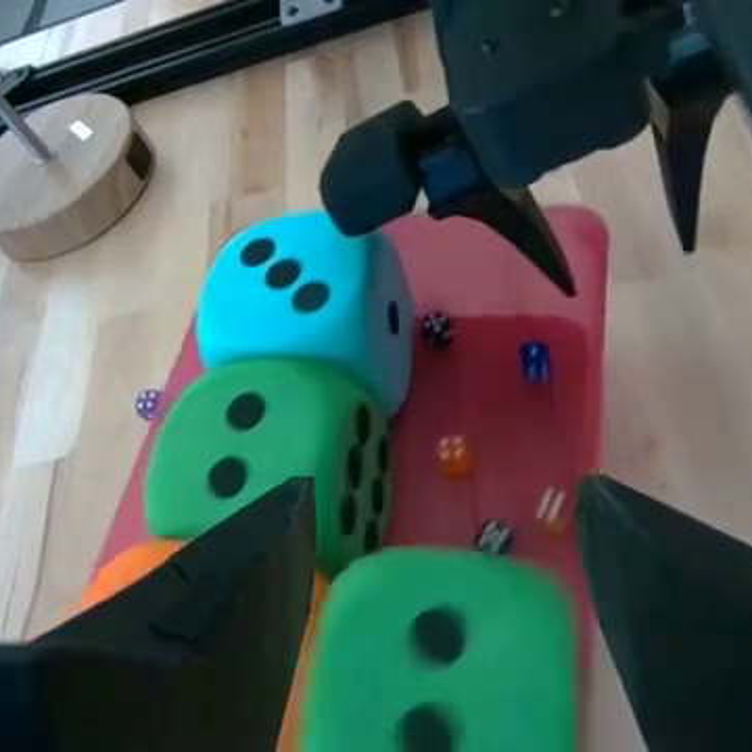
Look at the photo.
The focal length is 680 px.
For the tiny purple die at column 147, row 400 to be kept by the crop, which half of the frame should be trimmed off, left or right?
(A) left
(B) right
-> B
Suppose the green die at column 272, row 420 slid a tiny bit right within the picture. Would its on-screen distance from the tiny purple die at column 147, row 400 grow?
(A) yes
(B) no
-> A
If the wrist camera were aimed at the orange die at column 454, row 450, which way should it pan to aim at the green die at column 272, row 420, left or right?
(A) right
(B) left
-> B
